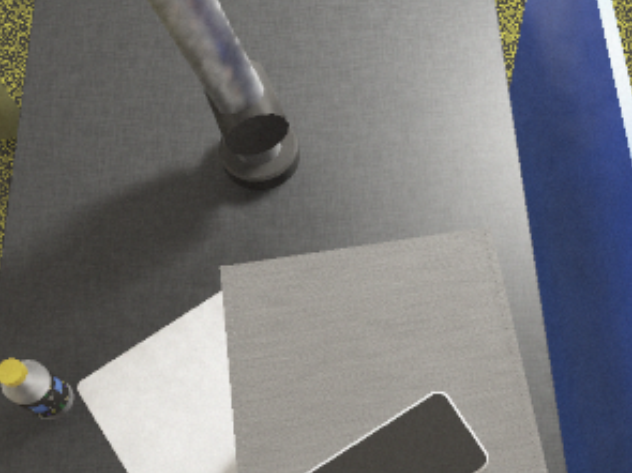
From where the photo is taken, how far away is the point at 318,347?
69.7 cm

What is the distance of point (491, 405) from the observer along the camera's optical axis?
0.660m

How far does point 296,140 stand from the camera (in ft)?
4.047

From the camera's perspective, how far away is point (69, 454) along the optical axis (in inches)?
43.21

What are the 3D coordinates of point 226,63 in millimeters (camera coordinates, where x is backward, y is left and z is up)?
(-1011, 101, 202)

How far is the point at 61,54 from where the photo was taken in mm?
1380

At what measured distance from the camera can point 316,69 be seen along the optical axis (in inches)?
52.18

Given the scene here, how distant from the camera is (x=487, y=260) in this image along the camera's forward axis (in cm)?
71.6

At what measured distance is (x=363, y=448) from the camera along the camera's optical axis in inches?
25.53

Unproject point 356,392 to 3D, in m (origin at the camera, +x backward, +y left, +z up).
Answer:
(-0.677, -0.034, -0.128)

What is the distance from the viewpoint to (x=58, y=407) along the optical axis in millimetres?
1099
